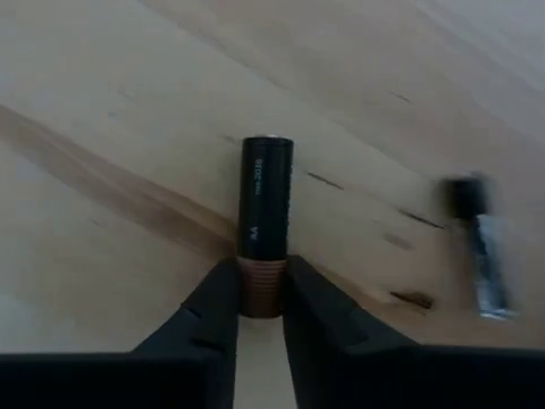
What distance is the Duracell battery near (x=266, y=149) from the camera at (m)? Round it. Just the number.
0.10

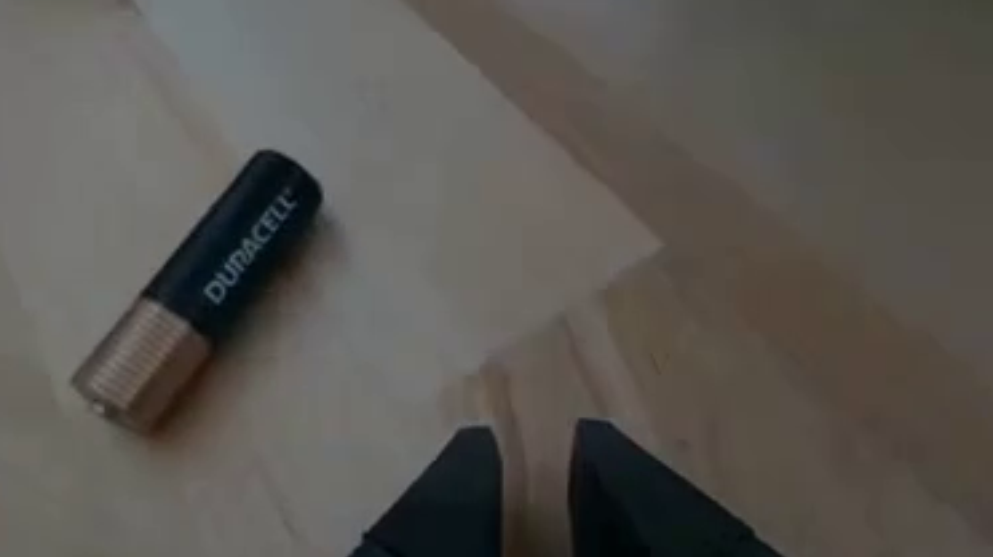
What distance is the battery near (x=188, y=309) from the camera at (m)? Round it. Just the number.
0.13

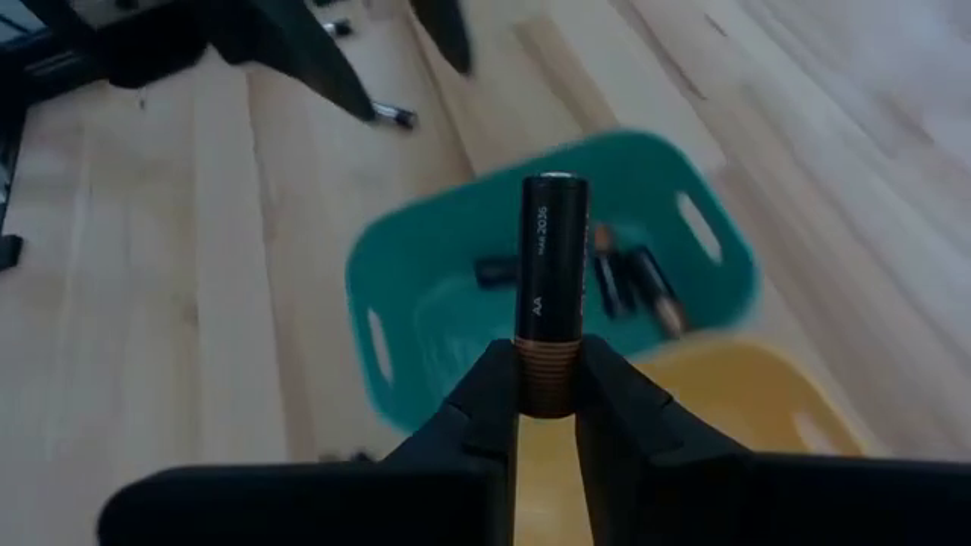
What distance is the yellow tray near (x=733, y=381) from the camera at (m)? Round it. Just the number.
0.19

